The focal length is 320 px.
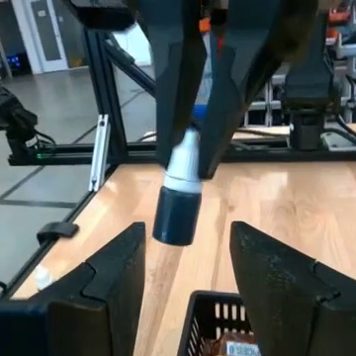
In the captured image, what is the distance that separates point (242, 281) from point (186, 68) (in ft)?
0.299

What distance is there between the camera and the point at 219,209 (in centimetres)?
48.1

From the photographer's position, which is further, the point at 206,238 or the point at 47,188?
the point at 47,188

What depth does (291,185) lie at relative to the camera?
1.709 ft

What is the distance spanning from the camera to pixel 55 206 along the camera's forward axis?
228.1cm

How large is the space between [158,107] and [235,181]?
0.429 meters

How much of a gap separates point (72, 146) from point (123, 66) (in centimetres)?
26.7

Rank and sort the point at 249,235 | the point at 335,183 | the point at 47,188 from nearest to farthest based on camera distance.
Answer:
the point at 249,235 < the point at 335,183 < the point at 47,188

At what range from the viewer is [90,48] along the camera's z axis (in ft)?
1.850

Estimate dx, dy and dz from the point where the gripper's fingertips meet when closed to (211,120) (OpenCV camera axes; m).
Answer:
(0.011, -0.042, 0.022)

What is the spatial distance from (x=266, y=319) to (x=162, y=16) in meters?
0.120

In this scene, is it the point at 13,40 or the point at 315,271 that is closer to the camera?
the point at 315,271

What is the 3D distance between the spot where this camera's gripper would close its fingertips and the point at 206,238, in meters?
0.322

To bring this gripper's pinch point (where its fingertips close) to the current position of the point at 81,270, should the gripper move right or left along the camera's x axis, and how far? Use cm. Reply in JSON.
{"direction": "left", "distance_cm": 2.4}

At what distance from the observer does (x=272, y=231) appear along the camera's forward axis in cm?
42.2

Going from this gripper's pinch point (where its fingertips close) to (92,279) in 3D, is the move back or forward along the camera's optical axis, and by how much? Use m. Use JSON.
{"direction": "back", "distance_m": 0.046}

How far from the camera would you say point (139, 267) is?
8.5 centimetres

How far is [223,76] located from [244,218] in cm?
34.7

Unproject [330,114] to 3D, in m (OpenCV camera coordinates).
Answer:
(0.257, -0.109, 0.559)

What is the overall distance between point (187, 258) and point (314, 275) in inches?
13.07

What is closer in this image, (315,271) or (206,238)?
(315,271)

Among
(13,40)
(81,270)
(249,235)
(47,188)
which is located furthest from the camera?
(13,40)

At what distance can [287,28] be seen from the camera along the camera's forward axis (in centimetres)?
13.1

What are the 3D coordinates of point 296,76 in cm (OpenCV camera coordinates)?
(18.4, -15.9, 51.3)

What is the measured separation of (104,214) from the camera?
502 mm

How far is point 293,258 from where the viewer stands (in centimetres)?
7.7

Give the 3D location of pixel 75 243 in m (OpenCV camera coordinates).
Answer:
(-0.145, 0.093, 0.440)
